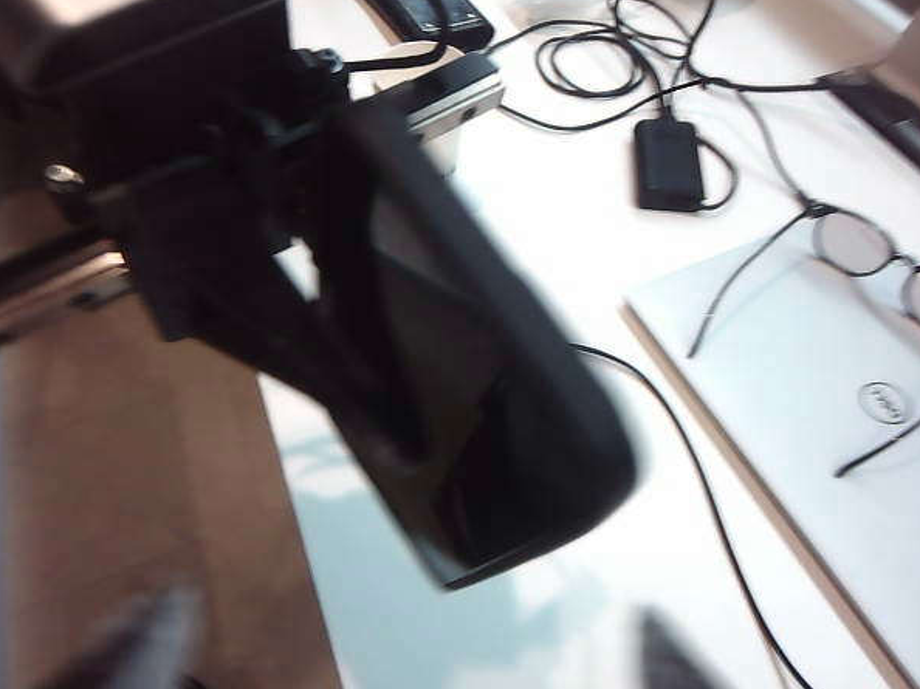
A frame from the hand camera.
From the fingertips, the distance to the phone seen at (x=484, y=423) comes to 45 millimeters.
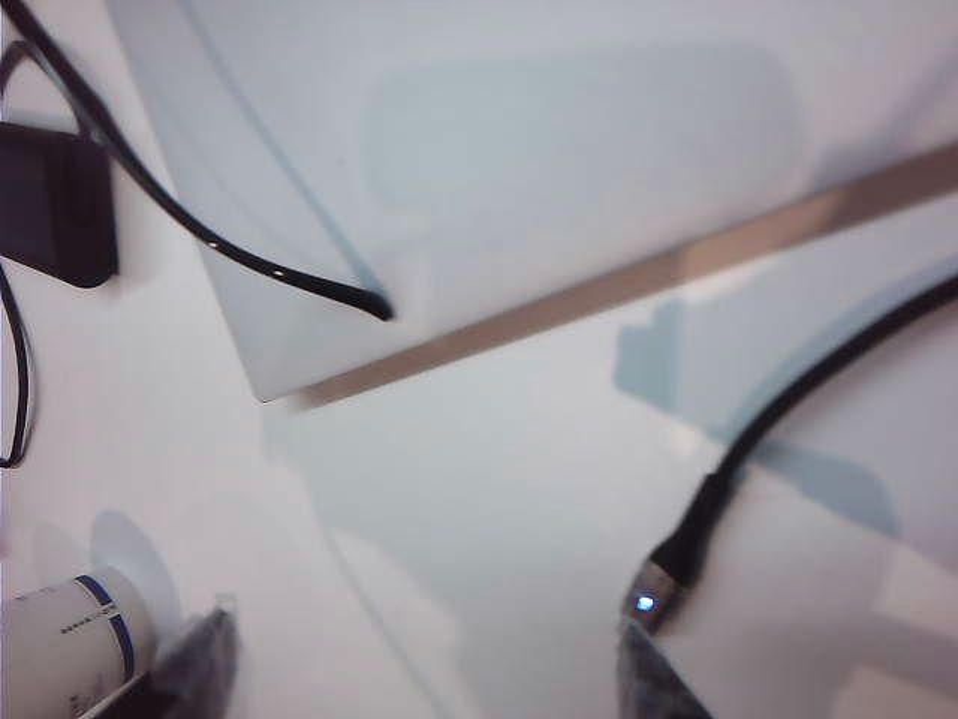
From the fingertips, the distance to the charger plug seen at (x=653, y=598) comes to 74 millimeters.
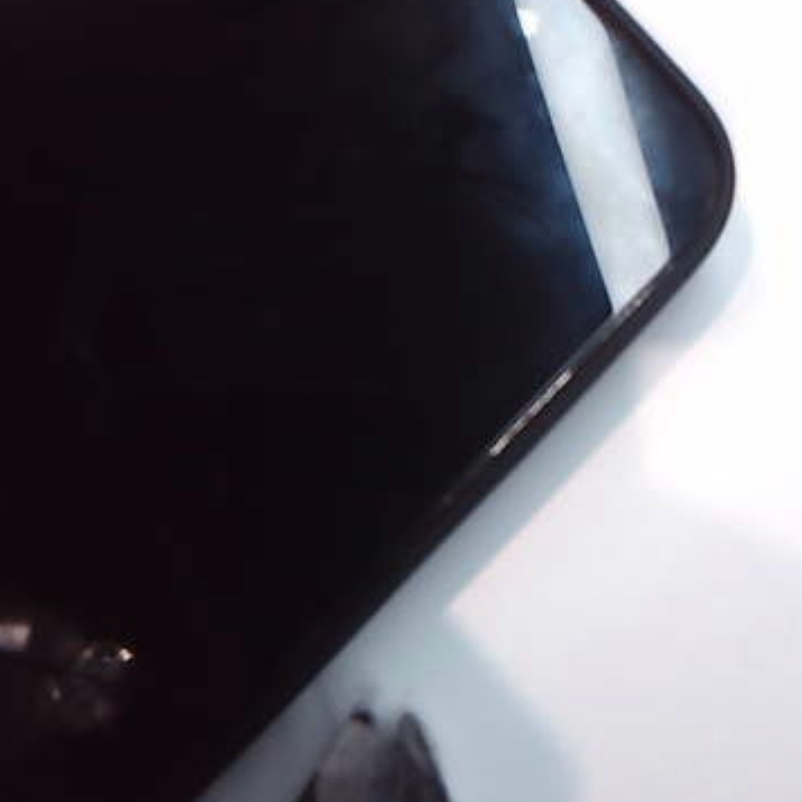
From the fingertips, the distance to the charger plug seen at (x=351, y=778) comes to 10 millimeters.
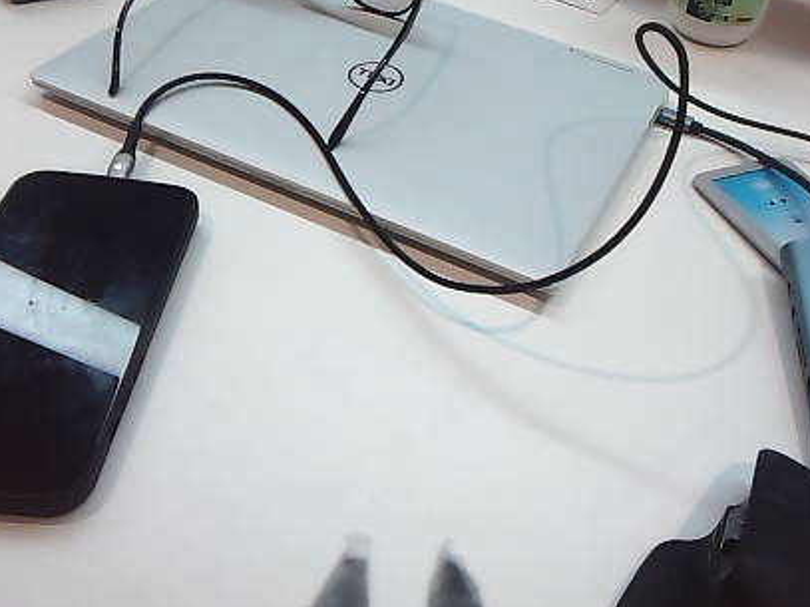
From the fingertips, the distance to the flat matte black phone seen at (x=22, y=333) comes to 297 millimeters.
